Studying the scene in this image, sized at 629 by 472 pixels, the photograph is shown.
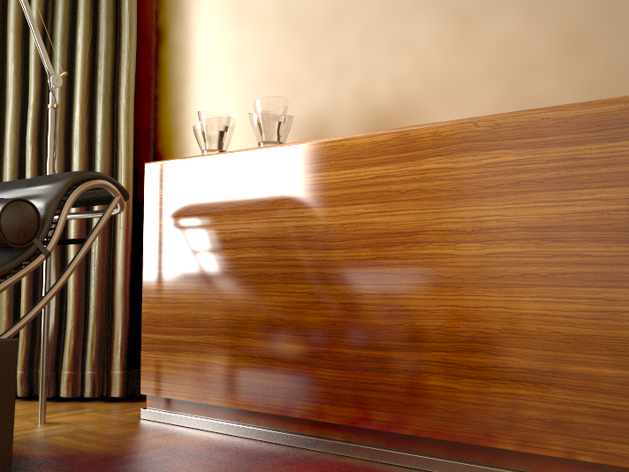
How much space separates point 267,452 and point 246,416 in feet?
0.75

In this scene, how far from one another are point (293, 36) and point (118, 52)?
0.83 m

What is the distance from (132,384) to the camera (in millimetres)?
3337

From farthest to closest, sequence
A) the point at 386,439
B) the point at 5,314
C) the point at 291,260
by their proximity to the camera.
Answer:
1. the point at 5,314
2. the point at 291,260
3. the point at 386,439

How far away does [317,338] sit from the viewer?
7.48 feet

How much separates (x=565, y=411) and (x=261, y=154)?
1139mm

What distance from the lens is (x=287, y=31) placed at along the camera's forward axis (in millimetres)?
2959

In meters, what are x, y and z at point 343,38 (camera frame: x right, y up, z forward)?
(0.10, 0.72, 2.80)

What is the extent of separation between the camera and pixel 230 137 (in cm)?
277

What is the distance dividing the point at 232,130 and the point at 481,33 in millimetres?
916

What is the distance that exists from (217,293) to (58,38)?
1.41 metres

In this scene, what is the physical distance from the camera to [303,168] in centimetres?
233

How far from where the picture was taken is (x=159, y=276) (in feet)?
8.84

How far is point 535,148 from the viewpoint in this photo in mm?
1908

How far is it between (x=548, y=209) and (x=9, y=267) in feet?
4.42

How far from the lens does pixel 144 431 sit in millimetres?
2521

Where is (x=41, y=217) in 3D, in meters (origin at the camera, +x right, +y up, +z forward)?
(-0.74, 0.05, 2.07)

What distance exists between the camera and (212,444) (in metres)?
2.35

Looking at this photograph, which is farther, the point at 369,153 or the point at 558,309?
the point at 369,153

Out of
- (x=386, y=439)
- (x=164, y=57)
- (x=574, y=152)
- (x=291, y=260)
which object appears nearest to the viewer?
(x=574, y=152)

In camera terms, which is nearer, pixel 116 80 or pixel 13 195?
pixel 13 195

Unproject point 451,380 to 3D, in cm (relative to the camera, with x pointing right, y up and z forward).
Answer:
(34, -36, 203)
